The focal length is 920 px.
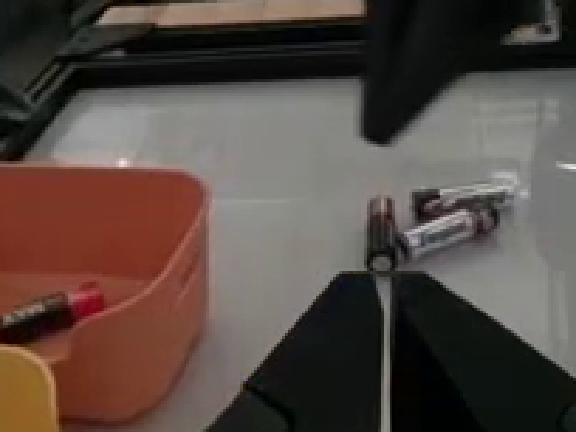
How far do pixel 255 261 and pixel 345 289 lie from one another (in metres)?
0.338

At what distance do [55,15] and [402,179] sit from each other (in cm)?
326.5

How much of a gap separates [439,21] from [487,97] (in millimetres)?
255

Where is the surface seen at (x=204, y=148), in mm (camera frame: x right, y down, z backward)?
(-50, -41, -546)

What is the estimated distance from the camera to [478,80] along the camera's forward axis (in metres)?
0.581

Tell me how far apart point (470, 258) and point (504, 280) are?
23 millimetres

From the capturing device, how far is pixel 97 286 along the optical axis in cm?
42.0

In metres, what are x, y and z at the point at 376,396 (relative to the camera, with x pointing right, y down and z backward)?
(0.007, 0.014, -0.074)

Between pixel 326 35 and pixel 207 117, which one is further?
pixel 326 35

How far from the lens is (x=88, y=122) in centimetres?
59.6

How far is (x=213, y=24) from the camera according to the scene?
71.0 cm

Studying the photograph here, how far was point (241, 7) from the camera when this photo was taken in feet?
2.469

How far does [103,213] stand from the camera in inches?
16.30

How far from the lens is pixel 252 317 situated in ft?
1.316

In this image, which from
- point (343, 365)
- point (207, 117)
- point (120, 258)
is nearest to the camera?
point (343, 365)

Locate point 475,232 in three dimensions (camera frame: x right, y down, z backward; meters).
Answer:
(0.088, 0.008, -0.432)

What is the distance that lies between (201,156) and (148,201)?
0.133 metres

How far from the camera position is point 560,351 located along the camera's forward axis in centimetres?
36.2

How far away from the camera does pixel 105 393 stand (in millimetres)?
340

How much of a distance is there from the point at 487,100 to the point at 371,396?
0.503 meters

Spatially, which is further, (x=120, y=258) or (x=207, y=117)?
(x=207, y=117)

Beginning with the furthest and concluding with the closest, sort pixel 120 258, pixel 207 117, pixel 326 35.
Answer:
pixel 326 35 → pixel 207 117 → pixel 120 258
